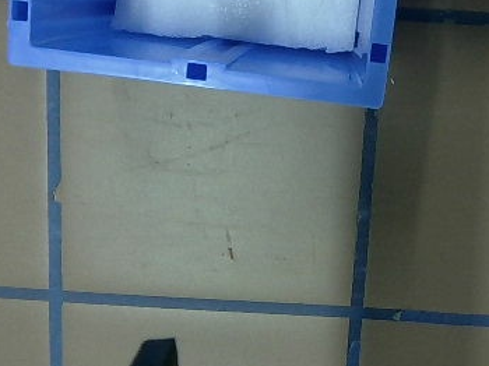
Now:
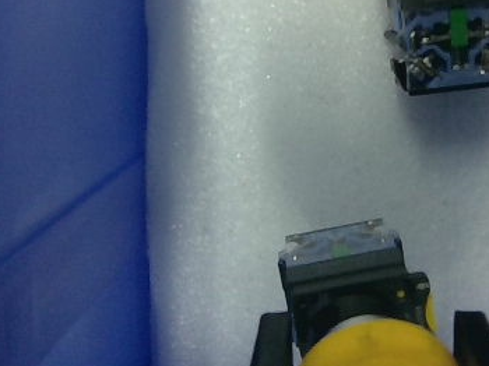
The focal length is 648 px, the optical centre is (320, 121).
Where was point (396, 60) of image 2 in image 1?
out of view
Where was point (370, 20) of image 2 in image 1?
out of view
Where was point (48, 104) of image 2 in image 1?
out of view
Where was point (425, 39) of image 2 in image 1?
out of view
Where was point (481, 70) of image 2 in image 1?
out of view
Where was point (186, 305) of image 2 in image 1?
out of view
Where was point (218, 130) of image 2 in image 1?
out of view
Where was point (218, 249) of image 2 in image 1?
out of view
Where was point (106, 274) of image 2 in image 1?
out of view
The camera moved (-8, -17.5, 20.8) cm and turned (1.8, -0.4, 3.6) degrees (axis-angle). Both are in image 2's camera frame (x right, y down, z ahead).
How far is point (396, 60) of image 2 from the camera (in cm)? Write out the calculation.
Match in image 1: out of view, so can't triangulate
Depth ≈ 19.8 cm
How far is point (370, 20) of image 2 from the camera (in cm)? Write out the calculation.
Match in image 1: out of view, so can't triangulate
Depth ≈ 21.5 cm
